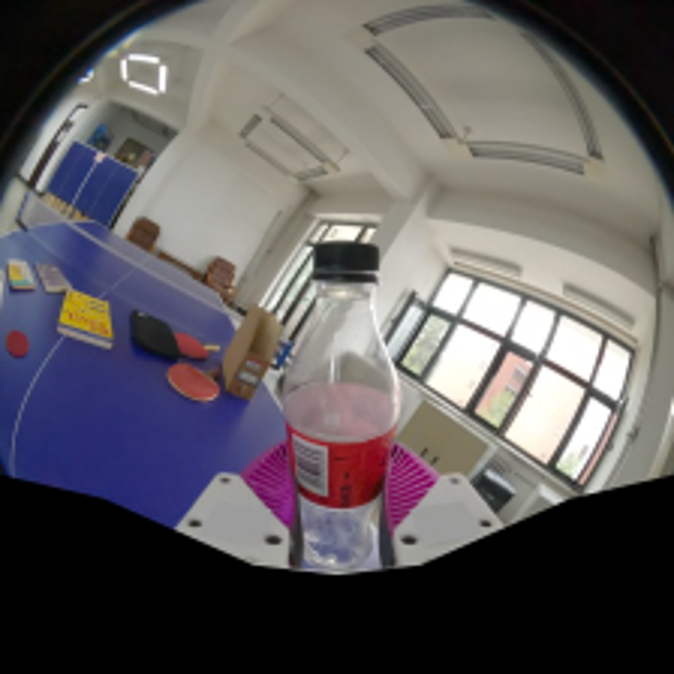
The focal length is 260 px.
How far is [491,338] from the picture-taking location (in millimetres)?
3299

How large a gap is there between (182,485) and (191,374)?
0.41 metres

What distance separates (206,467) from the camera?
0.40 metres

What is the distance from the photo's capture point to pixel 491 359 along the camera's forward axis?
322.0cm

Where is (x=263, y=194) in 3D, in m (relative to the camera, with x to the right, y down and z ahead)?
(-1.789, -3.433, 5.520)

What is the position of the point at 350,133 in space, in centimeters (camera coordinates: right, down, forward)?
(14.9, -229.9, 232.6)

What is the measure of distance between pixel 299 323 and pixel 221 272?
7.611 ft

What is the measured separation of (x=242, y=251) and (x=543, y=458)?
7.07m

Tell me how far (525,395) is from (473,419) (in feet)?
2.58

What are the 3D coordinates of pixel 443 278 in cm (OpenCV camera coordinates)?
(184.9, -100.6, 424.4)

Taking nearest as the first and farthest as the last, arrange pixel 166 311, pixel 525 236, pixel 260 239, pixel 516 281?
1. pixel 166 311
2. pixel 525 236
3. pixel 516 281
4. pixel 260 239

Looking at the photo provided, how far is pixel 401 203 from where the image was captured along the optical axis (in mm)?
3296

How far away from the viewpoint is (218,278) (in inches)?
211.77

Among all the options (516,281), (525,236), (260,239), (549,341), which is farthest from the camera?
(260,239)

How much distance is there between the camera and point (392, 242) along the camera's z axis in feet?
10.33

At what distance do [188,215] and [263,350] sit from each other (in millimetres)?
5785

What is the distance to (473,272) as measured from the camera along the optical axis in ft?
12.53

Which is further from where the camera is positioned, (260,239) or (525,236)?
(260,239)

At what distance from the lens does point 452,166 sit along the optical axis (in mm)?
2634

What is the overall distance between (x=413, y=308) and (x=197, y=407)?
391.0 cm

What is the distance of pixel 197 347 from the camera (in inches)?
33.75

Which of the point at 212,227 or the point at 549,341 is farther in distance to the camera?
the point at 212,227

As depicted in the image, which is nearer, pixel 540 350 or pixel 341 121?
pixel 341 121
